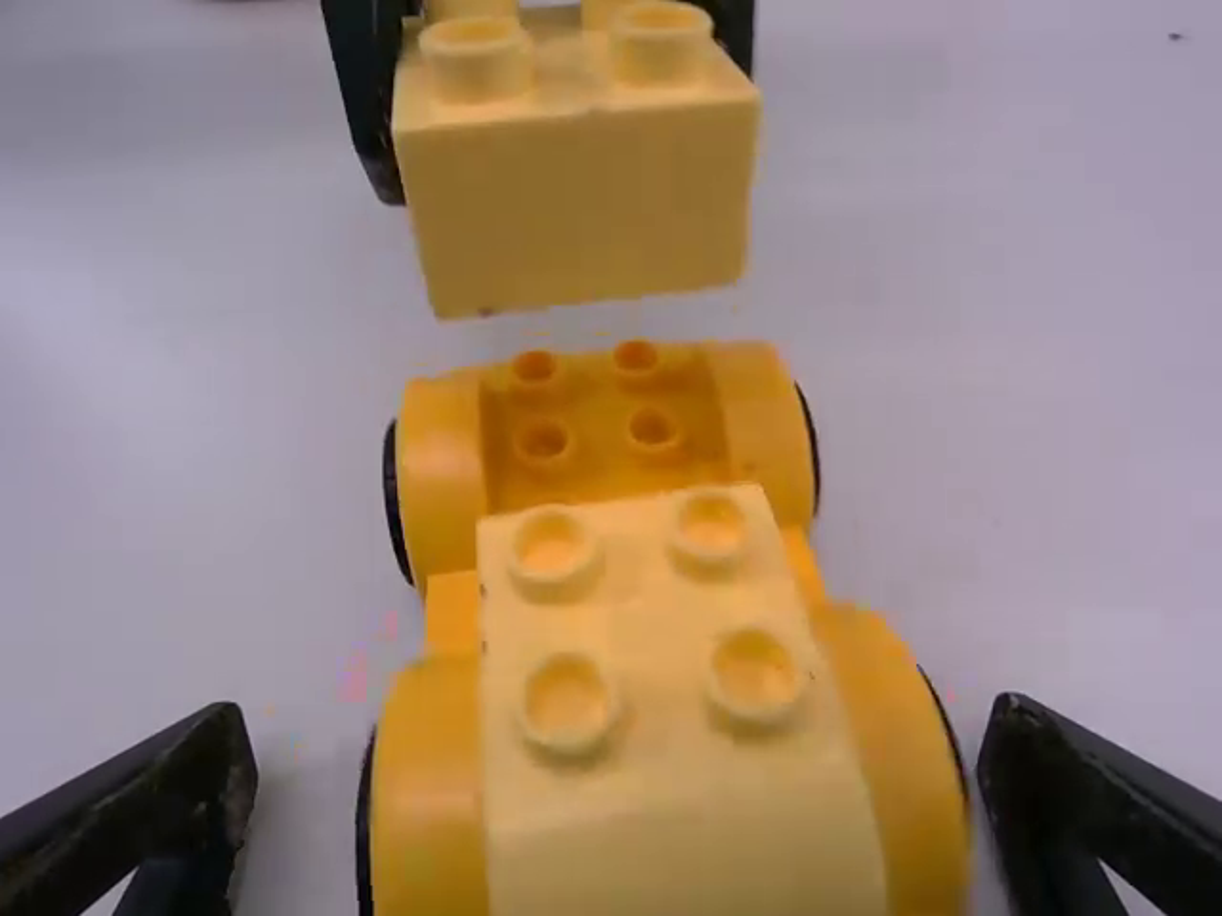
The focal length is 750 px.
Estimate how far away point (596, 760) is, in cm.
6.4
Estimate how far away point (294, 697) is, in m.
0.110
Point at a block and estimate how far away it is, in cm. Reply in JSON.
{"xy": [575, 144], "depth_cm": 6.7}
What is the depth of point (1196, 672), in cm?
10.7
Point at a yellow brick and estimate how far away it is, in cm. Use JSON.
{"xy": [673, 768], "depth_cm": 6.3}
